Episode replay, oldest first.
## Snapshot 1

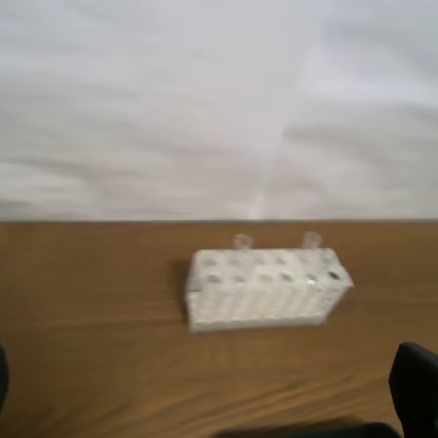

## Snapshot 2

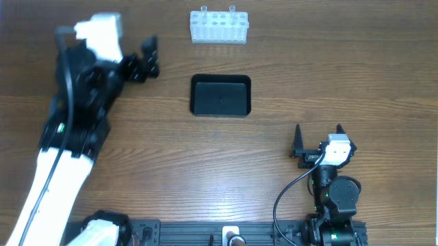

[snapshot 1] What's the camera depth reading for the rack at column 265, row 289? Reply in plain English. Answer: Estimated at 44.2 centimeters.
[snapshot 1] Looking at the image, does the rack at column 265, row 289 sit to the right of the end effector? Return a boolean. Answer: True
